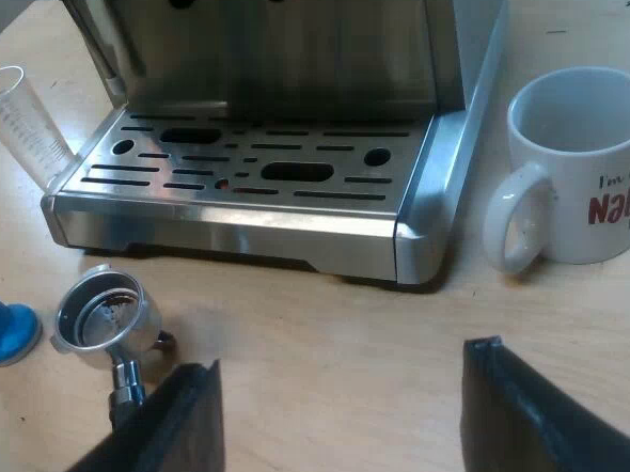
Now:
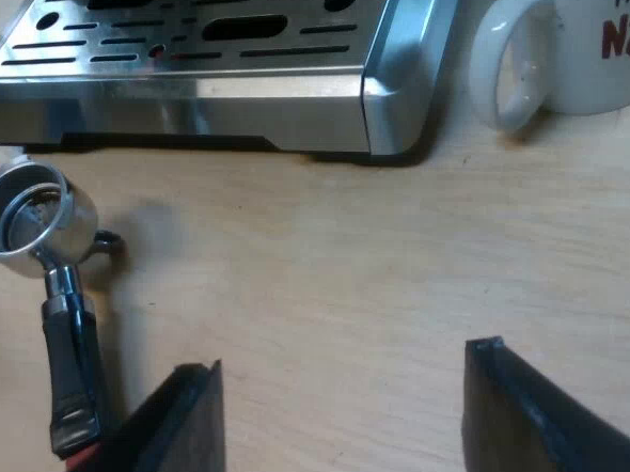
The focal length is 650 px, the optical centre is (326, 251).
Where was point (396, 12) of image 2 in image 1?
[423, 172]
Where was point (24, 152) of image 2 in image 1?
[86, 254]
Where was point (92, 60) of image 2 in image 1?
[164, 185]
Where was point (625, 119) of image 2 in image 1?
[606, 270]
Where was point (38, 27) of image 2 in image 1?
[115, 151]
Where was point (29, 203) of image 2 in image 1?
[103, 304]
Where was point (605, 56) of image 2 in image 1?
[591, 222]
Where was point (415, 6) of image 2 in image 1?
[439, 169]
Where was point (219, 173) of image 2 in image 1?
[262, 286]
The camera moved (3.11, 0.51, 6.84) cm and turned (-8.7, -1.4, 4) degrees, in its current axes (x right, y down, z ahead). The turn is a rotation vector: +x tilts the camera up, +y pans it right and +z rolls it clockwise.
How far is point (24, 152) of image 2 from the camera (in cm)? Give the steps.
In image 1: (86, 254)
Lens distortion: small
Without the rotation = (86, 254) rotated by (8.7, 1.4, -4) degrees = (99, 171)
Shift in x = 99 - 24 = 75 px
Pixels from centre = 99 - 326 = -227 px
Depth = (focal length · move right - pixels from centre · move ahead) / shift = (650 · 3.11 - (-227) · 6.84) / 75 = (2021.5 - (-1552.68)) / 75 = 3574.18 / 75 = 47.7 cm
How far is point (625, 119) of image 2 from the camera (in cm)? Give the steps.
In image 1: (606, 270)
Lens distortion: small
Without the rotation = (606, 270) rotated by (8.7, 1.4, -4) degrees = (625, 150)
Shift in y = 150 - 119 = 31 px
Pixels from centre = 150 - 251 = -101 px
Depth = (focal length · move down - pixels from centre · move ahead) / shift = (650 · 0.51 - (-101) · 6.84) / 31 = (331.5 - (-690.84)) / 31 = 1022.34 / 31 = 33.0 cm
